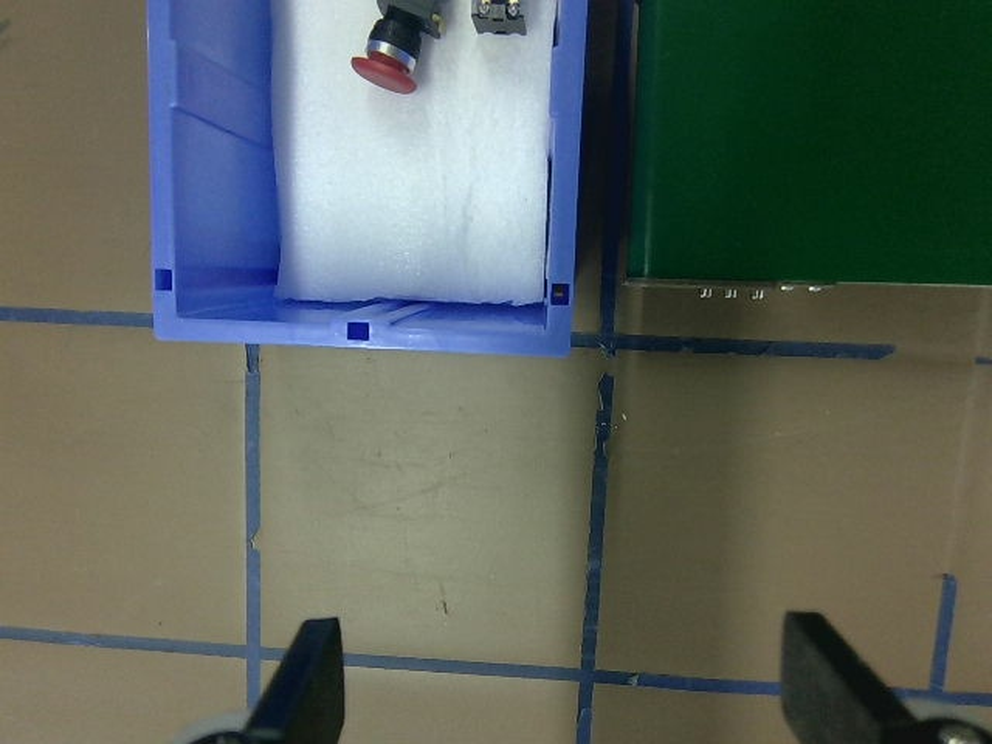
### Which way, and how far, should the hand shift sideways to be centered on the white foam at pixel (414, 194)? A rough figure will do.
Left: 7 centimetres.

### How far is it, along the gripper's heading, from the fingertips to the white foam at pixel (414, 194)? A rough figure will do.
29 centimetres.

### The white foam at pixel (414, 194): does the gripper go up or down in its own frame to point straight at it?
Up.

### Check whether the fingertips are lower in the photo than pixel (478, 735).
No.

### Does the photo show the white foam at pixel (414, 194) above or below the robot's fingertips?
Above.

